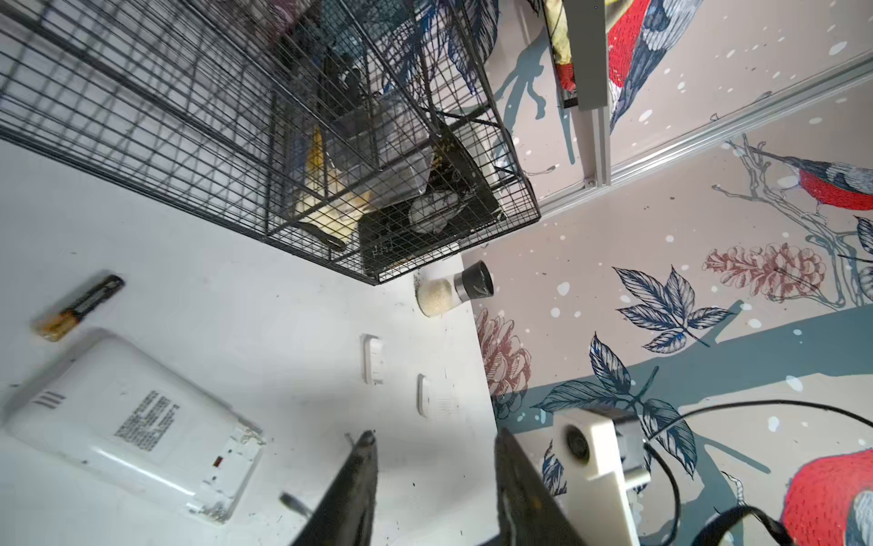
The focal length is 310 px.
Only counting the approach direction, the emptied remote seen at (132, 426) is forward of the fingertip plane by fifty-eight millimetres.
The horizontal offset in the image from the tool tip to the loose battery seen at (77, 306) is two hundred two millimetres left.
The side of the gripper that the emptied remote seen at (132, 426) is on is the left.
